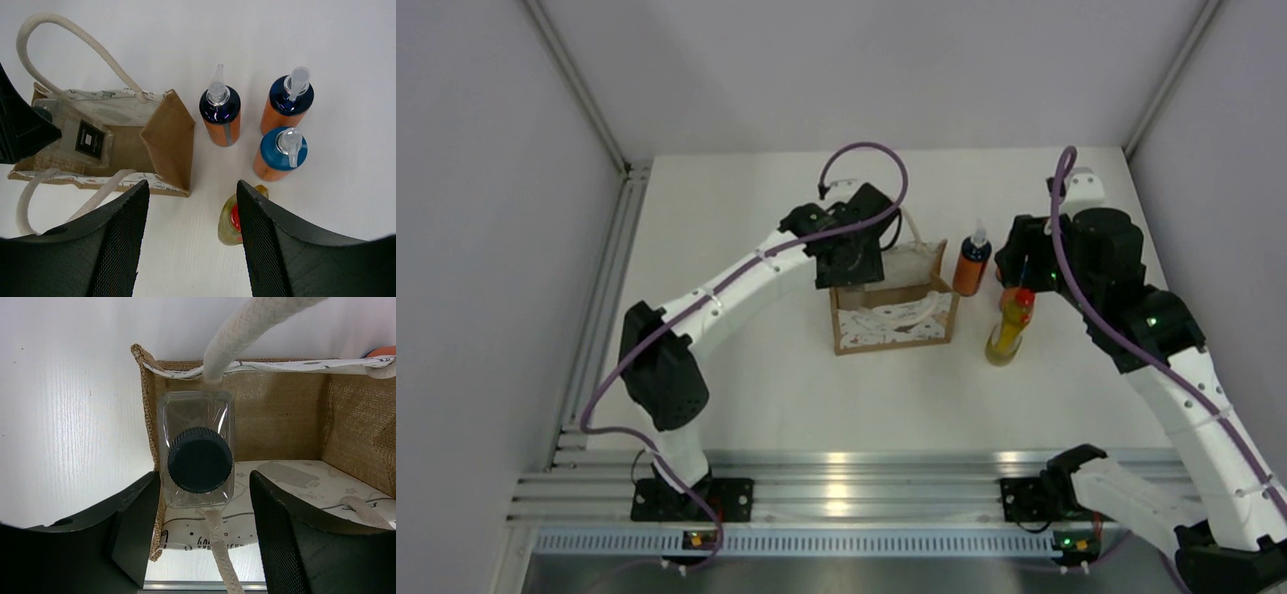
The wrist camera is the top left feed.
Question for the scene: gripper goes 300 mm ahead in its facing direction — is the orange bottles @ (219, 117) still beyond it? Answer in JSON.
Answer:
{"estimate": false}
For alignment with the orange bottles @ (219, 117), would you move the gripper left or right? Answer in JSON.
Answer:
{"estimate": "right"}
